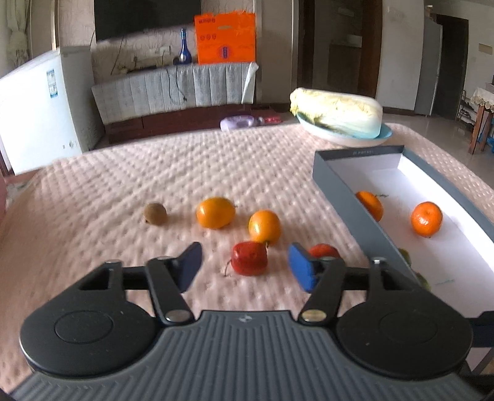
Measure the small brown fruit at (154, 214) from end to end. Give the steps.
Actual size ≈ 2.4 cm
Opposite edges: (154, 202), (154, 225)
Size in the image = 225 - 202 = 23 px
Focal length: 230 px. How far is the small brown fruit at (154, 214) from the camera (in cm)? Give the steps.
Depth = focal length * actual size / size in the image = 230 * 2.4 / 23 = 24.0 cm
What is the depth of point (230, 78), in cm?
147.5
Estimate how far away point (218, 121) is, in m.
1.652
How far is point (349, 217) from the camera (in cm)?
22.0
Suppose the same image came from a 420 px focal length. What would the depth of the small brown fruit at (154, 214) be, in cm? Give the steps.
Depth = focal length * actual size / size in the image = 420 * 2.4 / 23 = 43.8 cm
